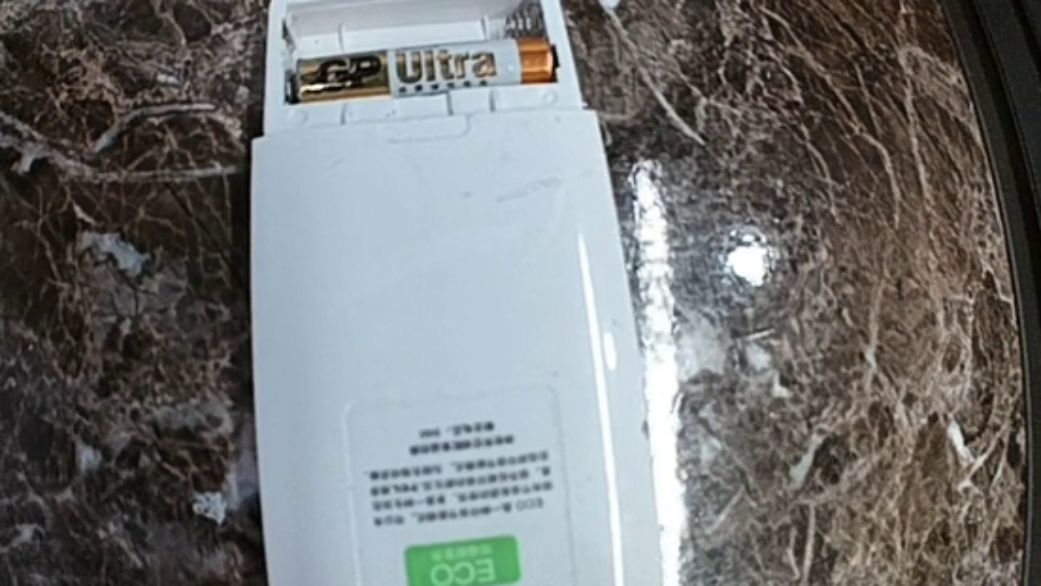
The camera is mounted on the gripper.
Sanity check: how long is the battery near (506, 63) really? Tell me briefly.
44 mm, roughly.

I want to know how far the battery near (506, 63) is from the camera. Tell me briefly.
I'd estimate 101 mm.

